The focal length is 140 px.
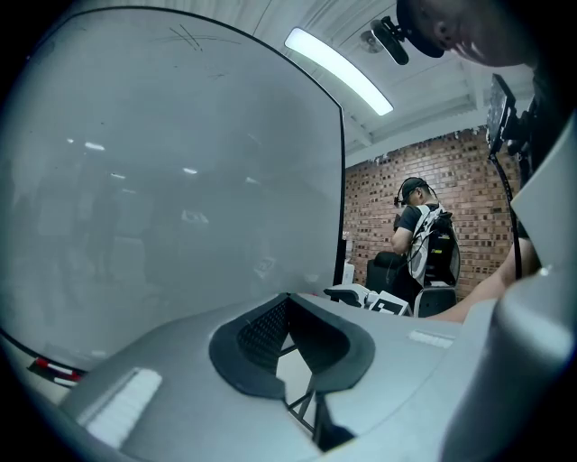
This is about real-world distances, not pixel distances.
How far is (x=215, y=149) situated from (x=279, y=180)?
0.14 metres

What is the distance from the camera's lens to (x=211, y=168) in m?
0.19

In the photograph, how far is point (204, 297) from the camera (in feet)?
0.61

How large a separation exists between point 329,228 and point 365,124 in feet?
7.52

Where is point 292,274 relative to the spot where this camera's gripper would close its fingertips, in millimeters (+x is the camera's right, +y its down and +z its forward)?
(1, 53, 192)

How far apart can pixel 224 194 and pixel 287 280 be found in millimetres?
215

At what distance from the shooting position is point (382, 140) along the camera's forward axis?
1625mm

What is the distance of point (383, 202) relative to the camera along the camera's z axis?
1623 millimetres

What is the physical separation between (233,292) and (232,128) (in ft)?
0.97

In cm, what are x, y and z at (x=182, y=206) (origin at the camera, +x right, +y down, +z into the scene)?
(-15.4, -3.2, 16.8)

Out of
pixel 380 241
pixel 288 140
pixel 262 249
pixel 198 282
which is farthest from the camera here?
pixel 380 241

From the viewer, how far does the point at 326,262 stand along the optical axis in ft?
1.26

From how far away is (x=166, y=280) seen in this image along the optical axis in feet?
0.49

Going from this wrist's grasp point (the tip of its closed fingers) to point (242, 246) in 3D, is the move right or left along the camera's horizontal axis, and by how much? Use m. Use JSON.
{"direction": "left", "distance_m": 0.087}

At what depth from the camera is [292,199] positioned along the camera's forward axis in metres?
0.30

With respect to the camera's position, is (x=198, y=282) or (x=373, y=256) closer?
(x=198, y=282)

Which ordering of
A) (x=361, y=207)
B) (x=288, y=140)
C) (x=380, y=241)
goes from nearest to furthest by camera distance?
1. (x=288, y=140)
2. (x=380, y=241)
3. (x=361, y=207)

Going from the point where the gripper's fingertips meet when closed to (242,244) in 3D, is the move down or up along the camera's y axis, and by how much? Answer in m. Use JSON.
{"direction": "up", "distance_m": 0.024}

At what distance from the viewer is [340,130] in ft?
1.46

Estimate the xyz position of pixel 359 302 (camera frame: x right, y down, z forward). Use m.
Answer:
(0.151, 0.159, 0.250)

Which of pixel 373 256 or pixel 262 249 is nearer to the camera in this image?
pixel 262 249

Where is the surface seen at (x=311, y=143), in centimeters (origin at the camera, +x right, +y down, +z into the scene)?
(6.3, -23.3, 33.8)

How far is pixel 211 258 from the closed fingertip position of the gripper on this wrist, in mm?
155

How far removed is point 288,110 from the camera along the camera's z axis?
28.4cm

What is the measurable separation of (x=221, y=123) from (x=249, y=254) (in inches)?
9.56

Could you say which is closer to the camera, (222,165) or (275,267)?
(222,165)

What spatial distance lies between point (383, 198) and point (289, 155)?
73.92 inches
